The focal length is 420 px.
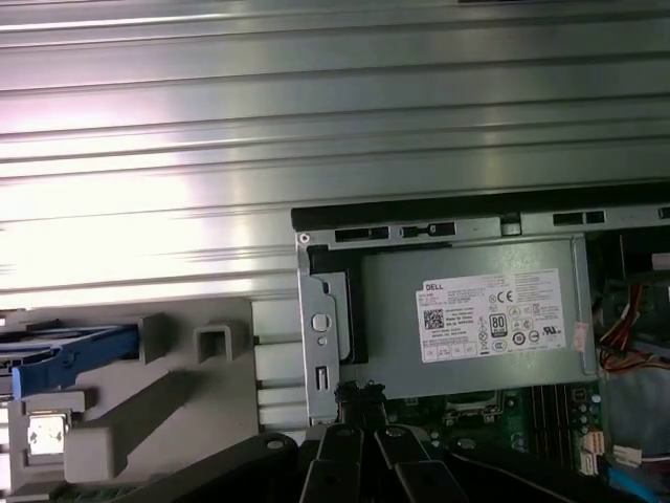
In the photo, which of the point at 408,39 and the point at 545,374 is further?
the point at 408,39

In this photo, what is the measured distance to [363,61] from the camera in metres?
0.380

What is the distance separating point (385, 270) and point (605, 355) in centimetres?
23.6

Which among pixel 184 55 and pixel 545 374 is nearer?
pixel 545 374

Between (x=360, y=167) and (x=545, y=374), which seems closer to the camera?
(x=545, y=374)

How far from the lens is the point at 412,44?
38.2cm

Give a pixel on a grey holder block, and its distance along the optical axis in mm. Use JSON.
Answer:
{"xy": [168, 394], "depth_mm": 326}

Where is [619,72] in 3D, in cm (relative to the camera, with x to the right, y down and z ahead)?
(26.8, -17.3, 38.6)

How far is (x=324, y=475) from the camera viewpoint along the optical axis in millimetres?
86

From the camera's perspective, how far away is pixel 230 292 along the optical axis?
37.1 cm

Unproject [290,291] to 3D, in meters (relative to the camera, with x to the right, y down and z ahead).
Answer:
(-0.040, 0.031, 0.372)

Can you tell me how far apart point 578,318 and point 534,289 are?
0.028 meters

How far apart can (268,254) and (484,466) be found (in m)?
0.296

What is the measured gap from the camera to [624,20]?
0.387 meters

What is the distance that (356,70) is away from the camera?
0.380 metres

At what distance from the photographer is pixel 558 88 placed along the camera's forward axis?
38.4 centimetres

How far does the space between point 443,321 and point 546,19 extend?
0.339 meters

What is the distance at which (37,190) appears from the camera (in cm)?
37.0
